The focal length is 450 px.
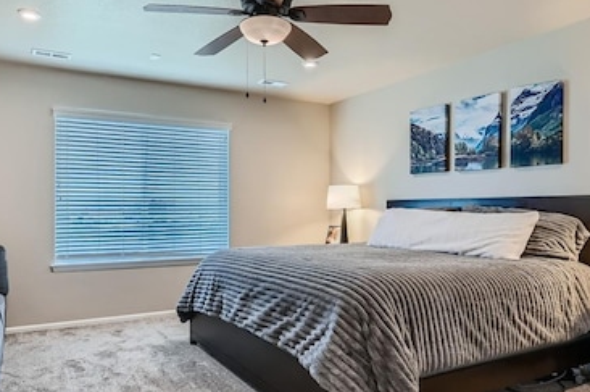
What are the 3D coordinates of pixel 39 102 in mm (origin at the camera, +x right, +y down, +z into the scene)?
(-2393, -872, 3974)

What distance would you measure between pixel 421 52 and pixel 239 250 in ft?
7.57

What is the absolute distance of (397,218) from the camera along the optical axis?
4.20 metres

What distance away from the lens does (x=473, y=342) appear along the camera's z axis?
95.5 inches

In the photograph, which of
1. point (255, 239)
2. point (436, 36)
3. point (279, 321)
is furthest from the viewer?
point (255, 239)

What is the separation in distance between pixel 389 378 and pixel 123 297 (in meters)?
3.16

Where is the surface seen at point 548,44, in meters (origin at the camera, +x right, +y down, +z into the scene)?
(1.90, -1.15, 3.75)

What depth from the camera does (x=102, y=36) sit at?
3.34 metres

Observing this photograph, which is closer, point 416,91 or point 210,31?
point 210,31

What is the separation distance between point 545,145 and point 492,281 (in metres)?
1.66

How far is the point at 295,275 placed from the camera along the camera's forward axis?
2533mm

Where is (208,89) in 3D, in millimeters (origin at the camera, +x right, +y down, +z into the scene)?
(-972, -1166, 4919)

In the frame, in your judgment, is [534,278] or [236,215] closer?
[534,278]

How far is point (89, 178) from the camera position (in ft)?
13.9

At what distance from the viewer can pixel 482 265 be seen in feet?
9.26

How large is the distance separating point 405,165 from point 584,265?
191 cm

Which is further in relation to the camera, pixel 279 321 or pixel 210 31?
pixel 210 31

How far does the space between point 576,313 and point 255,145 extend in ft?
11.2

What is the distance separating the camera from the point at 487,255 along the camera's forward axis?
10.8 feet

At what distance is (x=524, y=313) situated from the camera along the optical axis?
2.67 meters

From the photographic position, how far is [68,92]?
13.5ft

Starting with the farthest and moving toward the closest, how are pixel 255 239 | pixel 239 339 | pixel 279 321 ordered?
pixel 255 239, pixel 239 339, pixel 279 321

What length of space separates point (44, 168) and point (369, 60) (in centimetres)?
315
